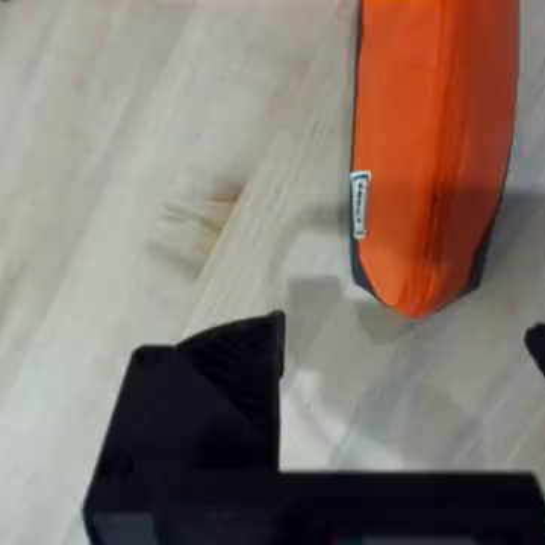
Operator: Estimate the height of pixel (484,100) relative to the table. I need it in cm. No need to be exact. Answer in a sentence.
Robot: Pixel (484,100) is 7 centimetres above the table.
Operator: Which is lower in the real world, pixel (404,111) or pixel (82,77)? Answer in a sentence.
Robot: Of pixel (404,111) and pixel (82,77), pixel (82,77) is lower.
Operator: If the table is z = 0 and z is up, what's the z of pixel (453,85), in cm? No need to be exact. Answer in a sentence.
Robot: Measured up from the table, pixel (453,85) is at 9 centimetres.
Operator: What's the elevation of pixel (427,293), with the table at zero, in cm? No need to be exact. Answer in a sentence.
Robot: Measured up from the table, pixel (427,293) is at 6 centimetres.
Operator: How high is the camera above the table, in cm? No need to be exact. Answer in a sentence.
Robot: The lens's height over the table is 35 centimetres.
